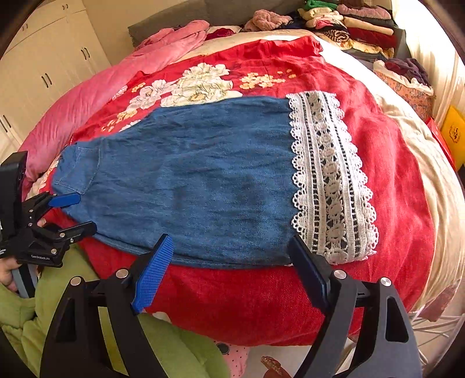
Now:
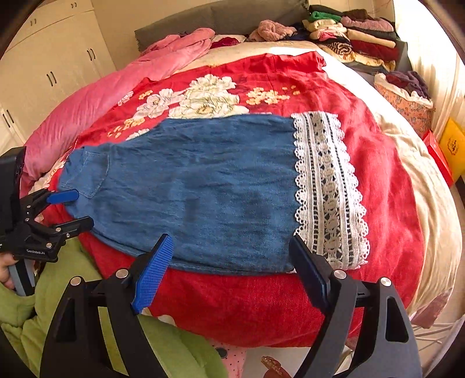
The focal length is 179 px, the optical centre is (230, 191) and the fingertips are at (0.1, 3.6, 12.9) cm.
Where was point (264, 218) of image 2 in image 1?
[258, 204]
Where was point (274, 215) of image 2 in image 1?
[269, 200]
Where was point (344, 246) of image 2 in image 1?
[350, 234]
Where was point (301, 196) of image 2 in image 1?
[299, 178]
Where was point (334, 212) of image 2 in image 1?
[336, 195]
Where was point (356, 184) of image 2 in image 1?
[360, 164]
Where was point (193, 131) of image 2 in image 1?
[184, 117]
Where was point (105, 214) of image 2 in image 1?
[96, 208]
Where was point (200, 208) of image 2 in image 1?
[188, 195]
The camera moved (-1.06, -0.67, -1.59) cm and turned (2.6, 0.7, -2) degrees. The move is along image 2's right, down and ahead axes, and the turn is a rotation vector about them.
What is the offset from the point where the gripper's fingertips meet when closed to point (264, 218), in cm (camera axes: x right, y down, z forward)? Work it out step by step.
Match in image 1: (258, 204)
Lens distortion: small
Corrected for the turn = (258, 204) rotated by (-2.6, -0.7, 2) degrees = (255, 213)
Disparity in x = 255 - 264 = -9 px, too small to triangulate
Depth ≈ 16.2 cm
Right of the camera = (x - centre x) * depth / focal length = (264 - 230) * 16.2 / 179 = 3.1 cm
Down from the camera = (y - centre y) * depth / focal length = (218 - 191) * 16.2 / 179 = 2.4 cm
From the fingertips = (right, down, depth) - fingertips = (3.1, 2.4, 16.2) - (0.1, 3.6, 12.9) = (3.0, -1.2, 3.3) cm
If I closed now, would that point be between the fingertips? no
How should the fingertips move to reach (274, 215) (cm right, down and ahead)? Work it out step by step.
Match in image 1: (269, 200)
Lens distortion: small
Corrected for the turn = (269, 200) rotated by (-2.6, -0.7, 2) degrees = (266, 209)
Disparity in x = 266 - 274 = -8 px, too small to triangulate
Depth ≈ 16.1 cm
Right of the camera = (x - centre x) * depth / focal length = (274 - 230) * 16.1 / 179 = 4.0 cm
Down from the camera = (y - centre y) * depth / focal length = (215 - 191) * 16.1 / 179 = 2.2 cm
From the fingertips = (right, down, depth) - fingertips = (4.0, 2.2, 16.1) - (0.1, 3.6, 12.9) = (3.9, -1.4, 3.2) cm
If I closed now, would that point be between the fingertips? no
